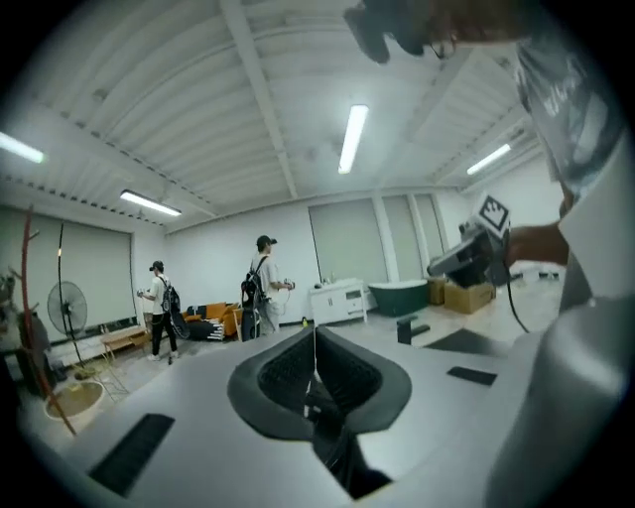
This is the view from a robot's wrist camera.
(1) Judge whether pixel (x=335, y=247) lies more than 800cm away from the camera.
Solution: No.
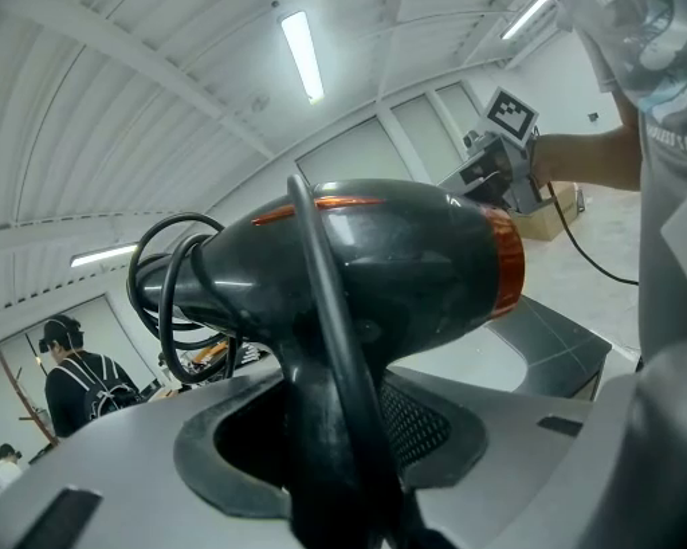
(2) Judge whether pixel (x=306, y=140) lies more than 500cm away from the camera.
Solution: No.
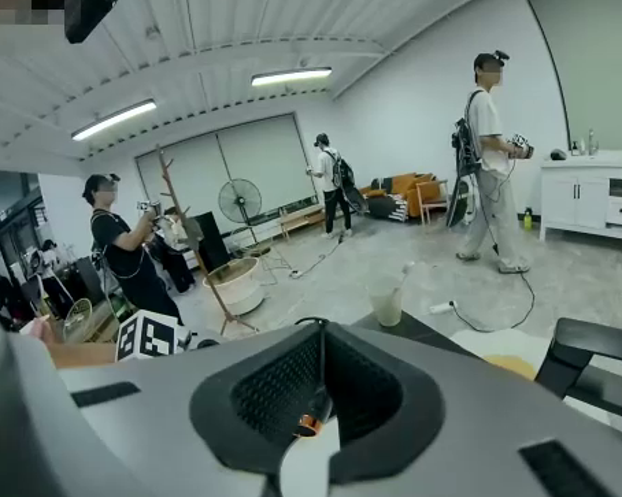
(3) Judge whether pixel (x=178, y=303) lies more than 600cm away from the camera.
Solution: No.
